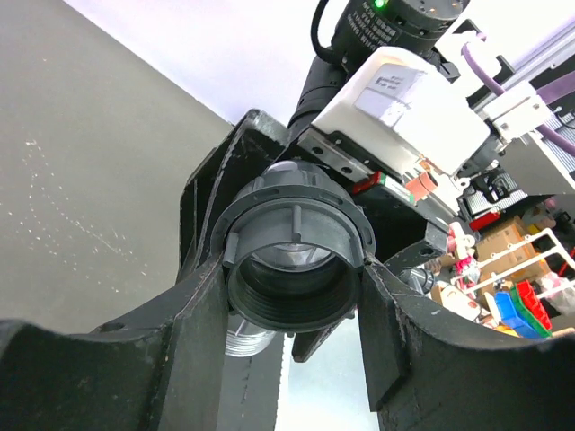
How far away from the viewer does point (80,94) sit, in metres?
0.536 meters
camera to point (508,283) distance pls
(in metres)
3.066 meters
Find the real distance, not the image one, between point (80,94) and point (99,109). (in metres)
0.032 meters
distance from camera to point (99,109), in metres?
0.547 meters
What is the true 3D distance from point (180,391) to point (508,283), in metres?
3.603 meters
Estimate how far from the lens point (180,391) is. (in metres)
0.079 meters
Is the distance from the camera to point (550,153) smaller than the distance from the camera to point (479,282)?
Yes
